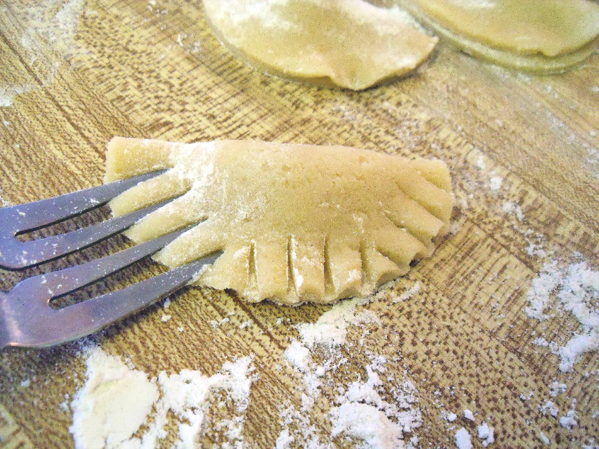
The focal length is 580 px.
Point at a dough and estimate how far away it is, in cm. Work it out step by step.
Pixel: (287, 214)
Endpoints: (117, 197), (447, 228)
Size in the image = √((447 − 117)² + (228 − 197)²) = 331 px
Real size ≈ 7.2 cm
Depth = focal length × real size / size in the image = 580 × 7.2 / 331 = 12.6 cm
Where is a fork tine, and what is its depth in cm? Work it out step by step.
Pixel: (108, 307)
Endpoints: (7, 345), (217, 255)
Size in the image = √((217 − 7)² + (345 − 255)²) = 228 px
Real size ≈ 4.6 cm
Depth = focal length × real size / size in the image = 580 × 4.6 / 228 = 11.7 cm
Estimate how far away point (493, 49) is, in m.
0.16
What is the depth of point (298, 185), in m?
0.12
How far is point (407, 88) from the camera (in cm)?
15.8
